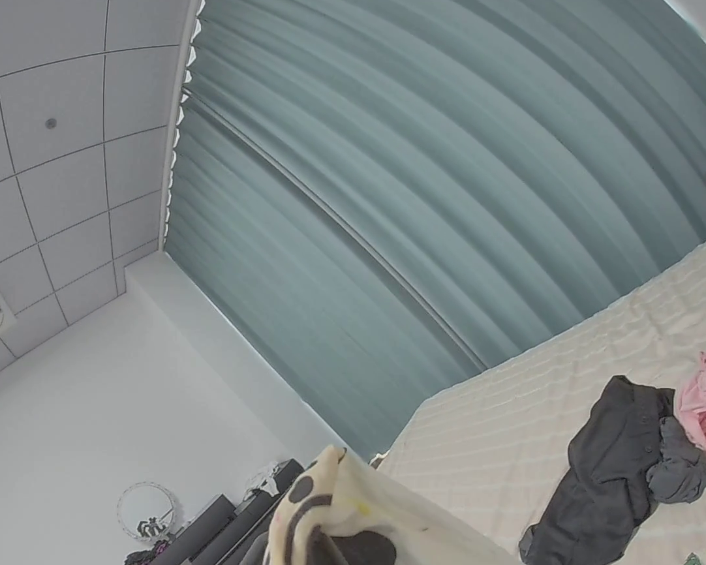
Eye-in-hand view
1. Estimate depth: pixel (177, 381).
2.75 m
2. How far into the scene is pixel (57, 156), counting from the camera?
1.57 m
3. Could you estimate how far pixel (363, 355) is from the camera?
2.28 m
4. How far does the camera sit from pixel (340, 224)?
1.93 m
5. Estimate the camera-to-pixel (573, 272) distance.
1.37 m
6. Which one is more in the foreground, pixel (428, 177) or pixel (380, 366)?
Pixel (428, 177)
